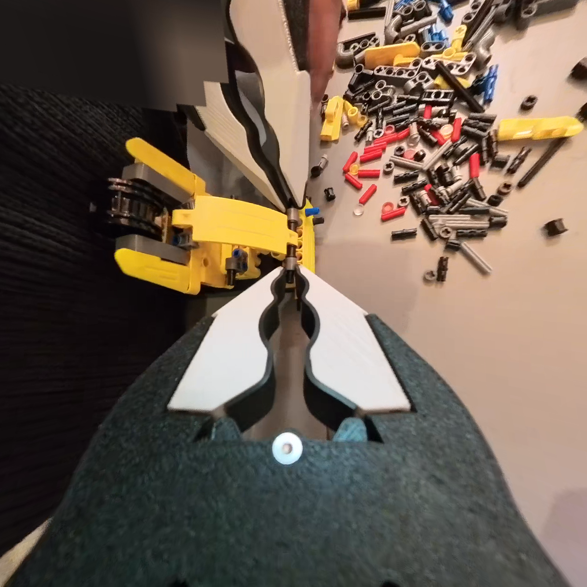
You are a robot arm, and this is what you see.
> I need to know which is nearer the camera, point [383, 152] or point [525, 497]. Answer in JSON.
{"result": "point [525, 497]"}
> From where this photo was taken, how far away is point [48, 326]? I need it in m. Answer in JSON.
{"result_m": 0.113}
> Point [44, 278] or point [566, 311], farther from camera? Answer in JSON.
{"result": "point [566, 311]"}
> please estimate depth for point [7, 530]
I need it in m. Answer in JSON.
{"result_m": 0.106}
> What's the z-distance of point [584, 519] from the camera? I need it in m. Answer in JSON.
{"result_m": 0.125}
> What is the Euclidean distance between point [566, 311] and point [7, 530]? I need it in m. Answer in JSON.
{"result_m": 0.292}
